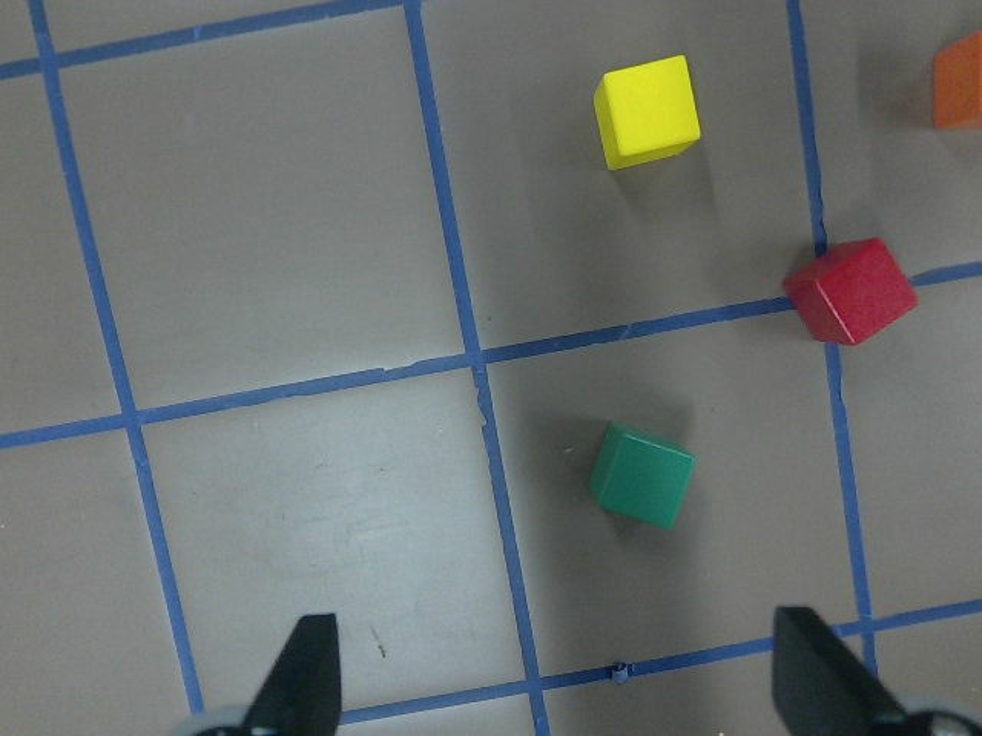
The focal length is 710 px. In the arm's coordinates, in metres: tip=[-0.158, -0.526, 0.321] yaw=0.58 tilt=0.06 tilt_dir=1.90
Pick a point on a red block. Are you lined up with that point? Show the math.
Red block: at (853, 290)
Where the gripper would land: (510, 428)
Error right in the image: about 0.208 m
Error up in the image: about 0.086 m
Image right, in the arm's axes = (cos(yaw), sin(yaw)) = (cos(0.58), sin(0.58)) = (0.836, 0.548)
Image up, in the arm's axes = (-sin(yaw), cos(yaw)) = (-0.548, 0.836)
Move = error right * image right + error up * image up = 0.208 * (0.836, 0.548) + 0.086 * (-0.548, 0.836) = (0.127, 0.186) m
Target = tip + move = (-0.158, -0.526) + (0.127, 0.186) = (-0.031, -0.340) m
Length of the move = sqrt(0.127^2 + 0.186^2) = 0.225 m
Lined up (within 0.02 m)? 0.225 >= 0.02, so no
